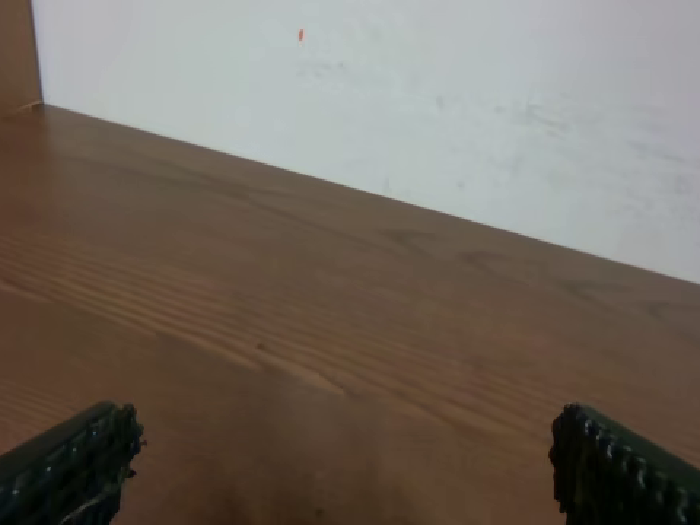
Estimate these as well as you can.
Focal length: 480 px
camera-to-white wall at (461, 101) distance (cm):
54.9
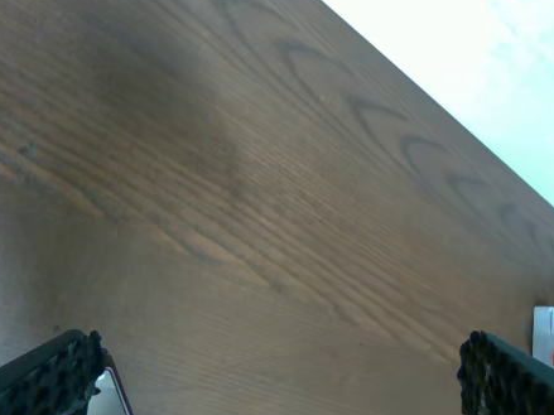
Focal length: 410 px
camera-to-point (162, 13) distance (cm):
37.5
